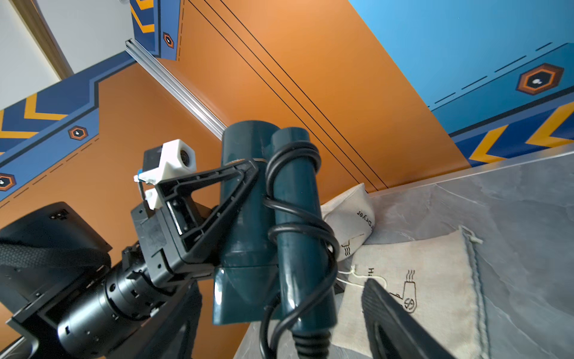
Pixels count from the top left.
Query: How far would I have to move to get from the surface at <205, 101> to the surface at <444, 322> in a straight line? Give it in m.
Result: 0.878 metres
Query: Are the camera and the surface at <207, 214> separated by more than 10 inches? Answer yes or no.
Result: No
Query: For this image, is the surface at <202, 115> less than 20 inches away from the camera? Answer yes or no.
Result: No
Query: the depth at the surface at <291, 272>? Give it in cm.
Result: 11.2 centimetres
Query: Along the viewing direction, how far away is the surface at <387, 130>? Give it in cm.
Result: 49.6 centimetres
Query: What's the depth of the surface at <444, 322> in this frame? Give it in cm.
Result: 29.6 centimetres
